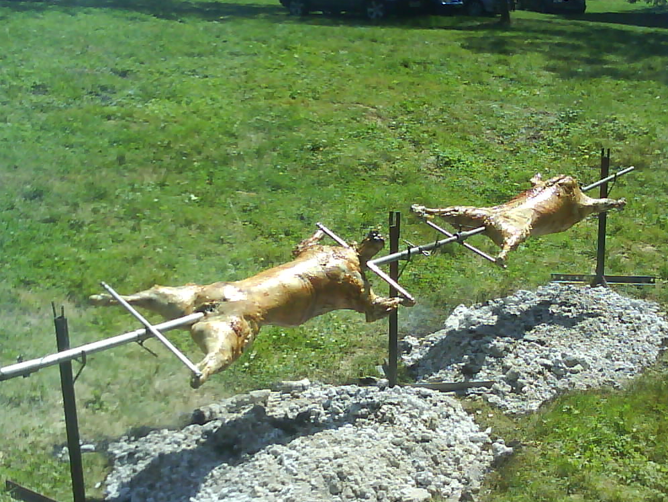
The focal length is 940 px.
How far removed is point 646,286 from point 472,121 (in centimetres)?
562

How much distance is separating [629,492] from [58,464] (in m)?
3.20

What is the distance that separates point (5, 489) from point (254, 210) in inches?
209

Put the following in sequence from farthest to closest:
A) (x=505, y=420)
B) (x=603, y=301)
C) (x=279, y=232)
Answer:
(x=279, y=232), (x=603, y=301), (x=505, y=420)

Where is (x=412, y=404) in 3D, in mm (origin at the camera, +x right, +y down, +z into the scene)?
(490, 957, 5845)

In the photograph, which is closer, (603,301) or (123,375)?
(123,375)

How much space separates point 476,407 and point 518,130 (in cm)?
804

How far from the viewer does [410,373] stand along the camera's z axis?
6.80 m

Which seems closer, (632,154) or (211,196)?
(211,196)

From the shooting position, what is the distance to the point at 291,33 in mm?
18220

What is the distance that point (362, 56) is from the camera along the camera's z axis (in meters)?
16.6

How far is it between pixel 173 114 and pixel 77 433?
820 centimetres

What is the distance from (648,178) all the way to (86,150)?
6.87m

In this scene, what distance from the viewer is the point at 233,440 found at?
536cm

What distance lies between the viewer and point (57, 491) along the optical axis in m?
5.10

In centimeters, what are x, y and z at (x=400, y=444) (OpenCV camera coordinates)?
(38, 111, 536)

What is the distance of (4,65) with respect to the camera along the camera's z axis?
13.3m

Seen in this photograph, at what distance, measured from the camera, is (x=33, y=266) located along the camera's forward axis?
8.36 m

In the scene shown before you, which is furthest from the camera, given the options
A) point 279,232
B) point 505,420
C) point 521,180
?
point 521,180

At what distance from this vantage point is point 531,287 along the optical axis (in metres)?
8.47

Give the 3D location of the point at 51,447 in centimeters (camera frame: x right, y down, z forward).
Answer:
(-165, 115, 560)

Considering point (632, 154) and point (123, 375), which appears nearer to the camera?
point (123, 375)

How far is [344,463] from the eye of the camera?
5.07 m
